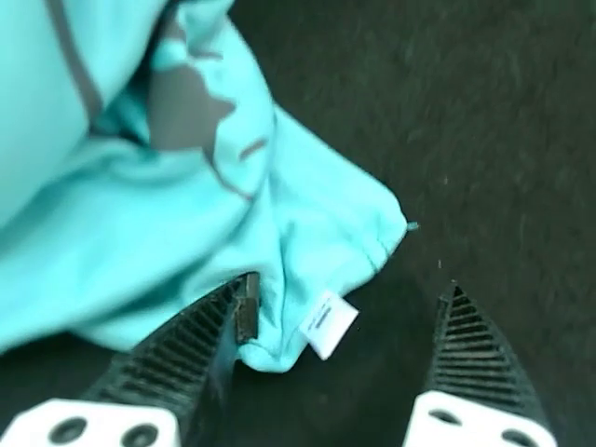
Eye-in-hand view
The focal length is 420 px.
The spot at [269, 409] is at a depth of 12.2 centimeters.
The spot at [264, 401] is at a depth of 12.2 centimeters.
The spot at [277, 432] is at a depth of 12.1 centimeters.
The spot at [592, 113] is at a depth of 14.9 centimeters.
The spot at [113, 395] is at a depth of 8.2 centimeters.
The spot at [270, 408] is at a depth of 12.2 centimeters.
